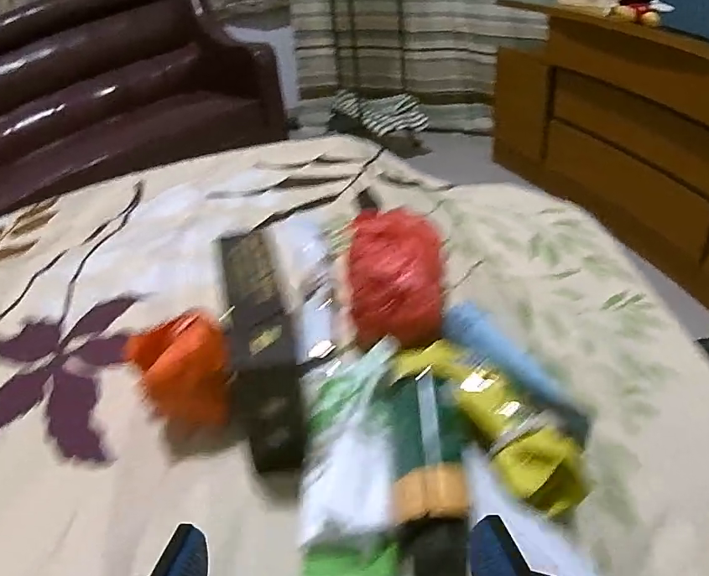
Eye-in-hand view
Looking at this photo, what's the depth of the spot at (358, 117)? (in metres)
Approximately 1.983 m
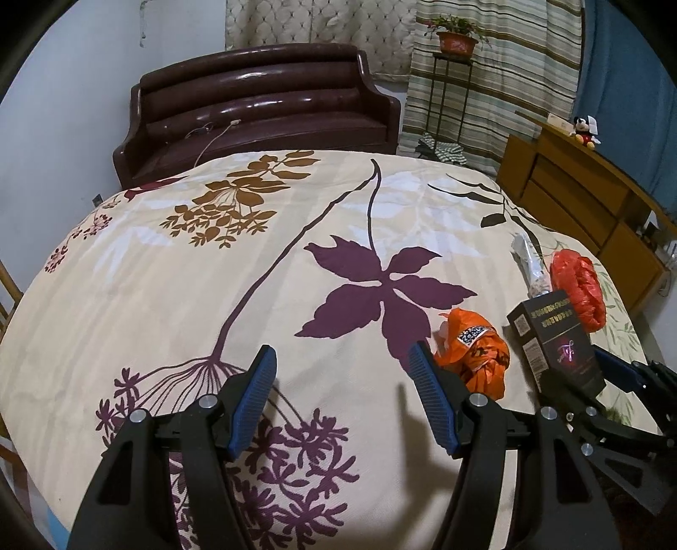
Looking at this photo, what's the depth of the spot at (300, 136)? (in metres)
Approximately 1.341 m
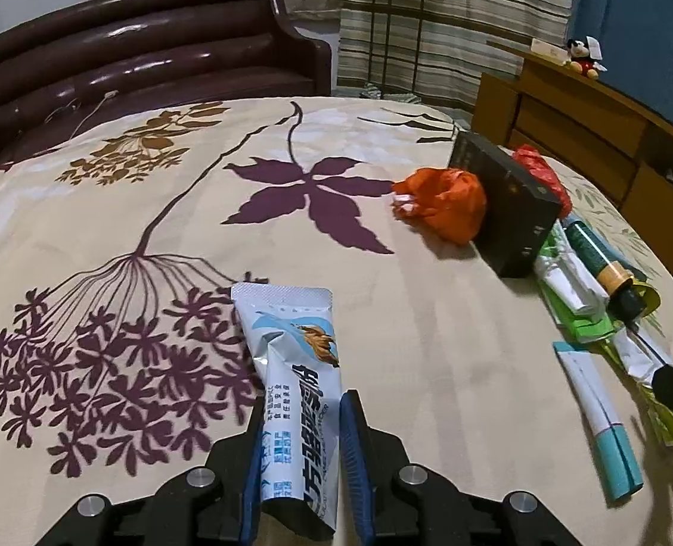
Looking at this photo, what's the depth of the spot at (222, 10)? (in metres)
Approximately 1.663 m
